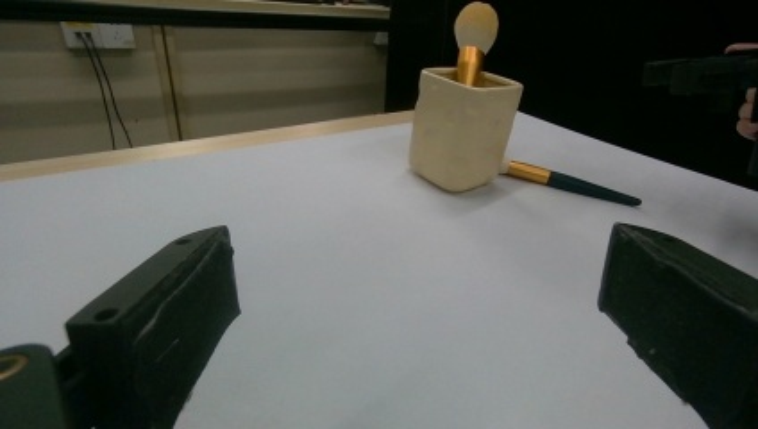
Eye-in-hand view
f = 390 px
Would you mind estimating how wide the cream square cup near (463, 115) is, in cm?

9.7cm or so.

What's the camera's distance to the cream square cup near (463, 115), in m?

Looks like 0.355m.

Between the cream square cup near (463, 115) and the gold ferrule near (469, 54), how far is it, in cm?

About 7.3cm, straight-line.

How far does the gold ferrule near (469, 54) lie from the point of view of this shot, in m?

The camera is 0.381m from the gold ferrule near (469, 54).

